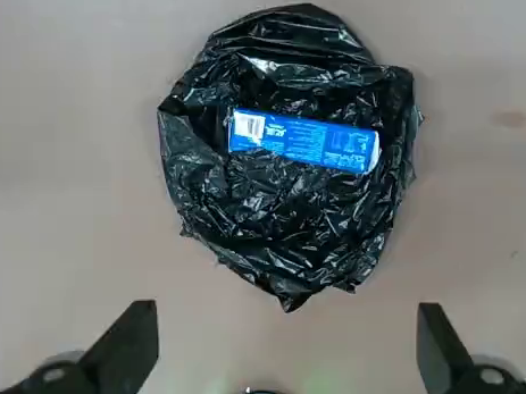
How wide is the black bag at (x=297, y=227) from the gripper's point of view? I need it in cm. A rough figure will do. Reply in plain English.

33 cm, roughly.

Measure the blue pack at (x=302, y=140) for me, longest side. I need it in cm. A rough figure will do. Reply in plain English.

My estimate is 19 cm.

So how far away from us is the black bag at (x=297, y=227) in this picture? I need it in cm. A rough figure will do. Reply in plain English.

63 cm.

